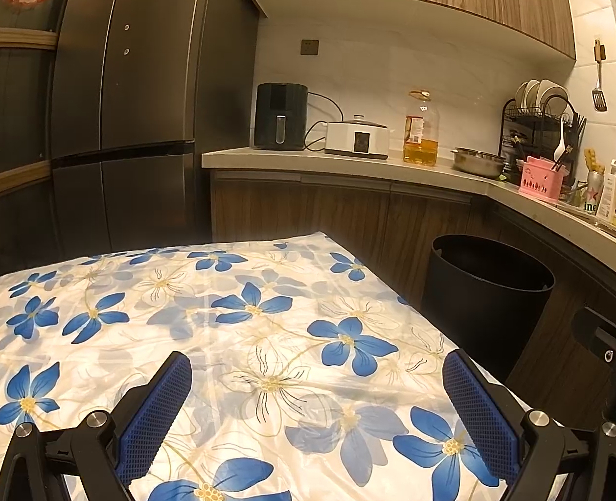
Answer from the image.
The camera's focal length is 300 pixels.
Along the viewing direction, how far away is the black trash bin at (485, 299)? Use cm. Answer: About 34.4 cm
Give me the range from the camera to the dark fridge at (133, 99). Use cm. Answer: About 77.5 cm
how far the black trash bin at (485, 299) from the dark fridge at (133, 99)
Use cm. Answer: About 106.8 cm
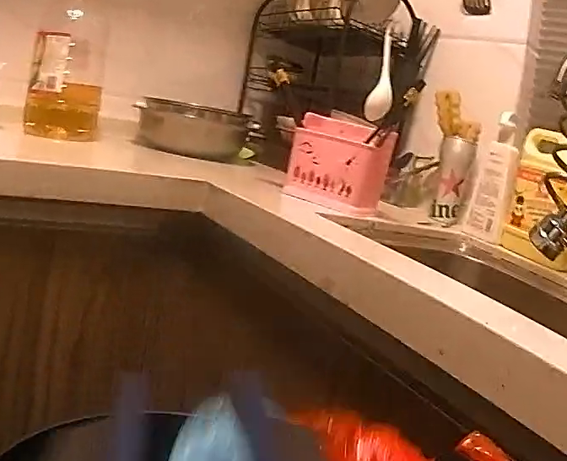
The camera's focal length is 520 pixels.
Along the viewing direction, how far away is the black bin at (24, 456)? Use cm. Answer: About 23.0 cm
Give me the range from the camera to the L-shaped white countertop at (445, 300). Use cm. Answer: About 40.5 cm
how far the L-shaped white countertop at (445, 300) from the black bin at (24, 456)
Use cm. Answer: About 32.4 cm
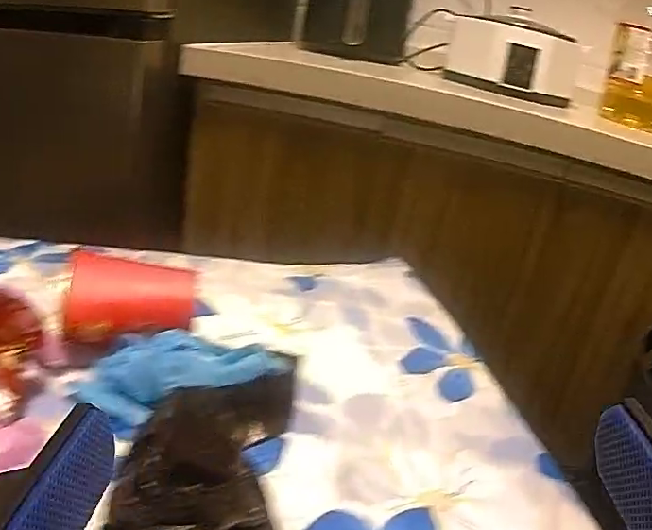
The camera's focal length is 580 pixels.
Along the viewing direction, how far away is point (581, 504)? Use cm. Answer: About 32.2 cm
Give me the range from the camera to point (432, 148). Use cm. Answer: About 86.5 cm
how far point (65, 189) from point (581, 504)
Use cm. Answer: About 87.8 cm
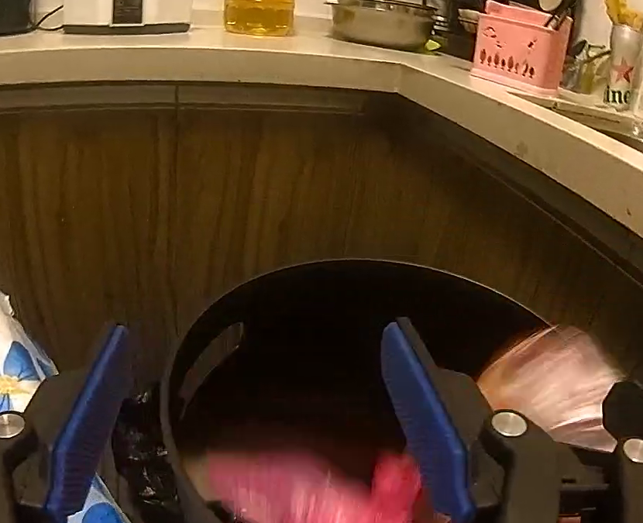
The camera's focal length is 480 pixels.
Along the viewing direction, how far away is point (318, 187)? Use cm. Answer: About 78.0 cm
Give me the range from the camera to point (435, 429). Use cm. Answer: About 8.7 cm
how far point (229, 382) from point (435, 429)
Use cm. Answer: About 21.5 cm
